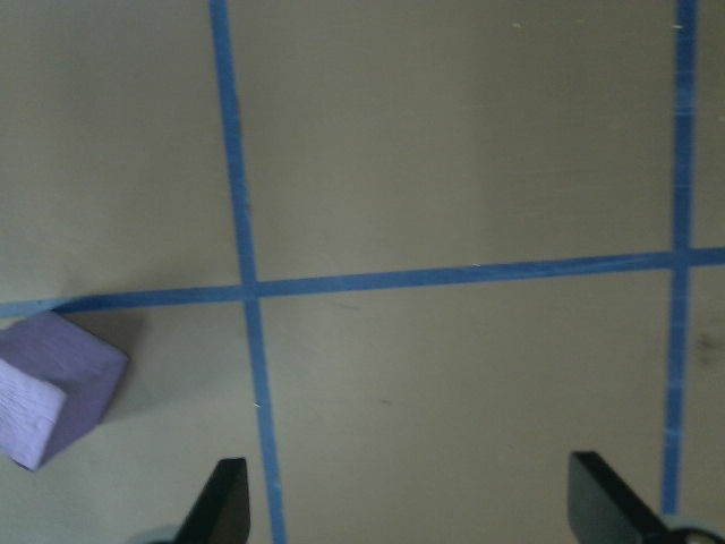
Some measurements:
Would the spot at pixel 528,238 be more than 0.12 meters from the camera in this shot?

Yes

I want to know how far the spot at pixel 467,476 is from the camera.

0.33 meters

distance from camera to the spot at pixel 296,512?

0.34 meters

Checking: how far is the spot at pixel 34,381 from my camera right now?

0.27 meters

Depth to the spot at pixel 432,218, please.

0.30 meters

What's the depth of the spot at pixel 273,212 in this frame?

0.31 meters

